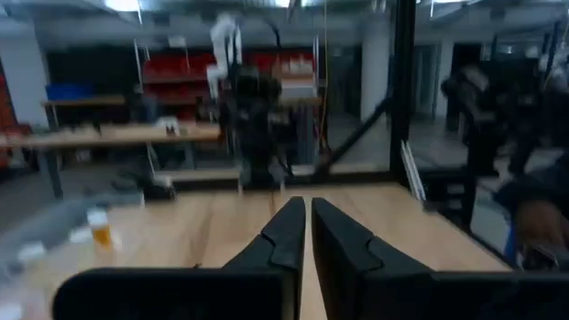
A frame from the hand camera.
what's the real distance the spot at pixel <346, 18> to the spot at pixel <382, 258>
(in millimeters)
About 5019 millimeters

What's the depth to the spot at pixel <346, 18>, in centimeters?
About 449.7 centimeters

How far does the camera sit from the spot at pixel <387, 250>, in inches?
About 2.6 inches

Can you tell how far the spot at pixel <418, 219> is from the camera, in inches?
About 23.1 inches

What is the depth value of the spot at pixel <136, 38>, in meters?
About 4.157 meters

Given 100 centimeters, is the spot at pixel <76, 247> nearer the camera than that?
Yes

